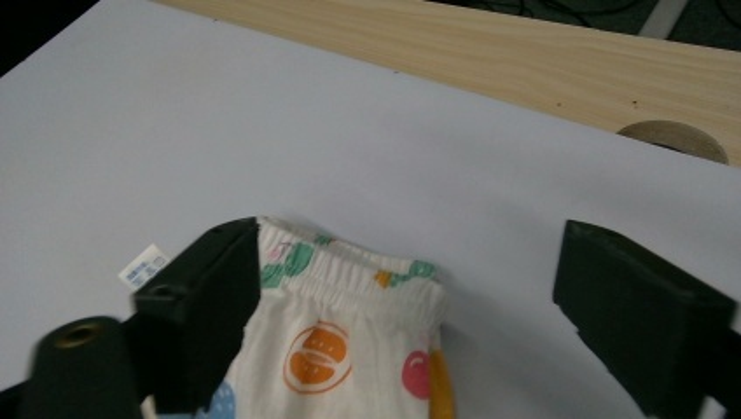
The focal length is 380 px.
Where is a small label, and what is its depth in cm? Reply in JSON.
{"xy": [151, 261], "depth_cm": 20.9}
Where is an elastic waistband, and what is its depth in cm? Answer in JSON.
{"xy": [359, 280], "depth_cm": 14.7}
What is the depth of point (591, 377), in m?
0.130
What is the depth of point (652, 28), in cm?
107.1
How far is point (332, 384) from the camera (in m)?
0.136
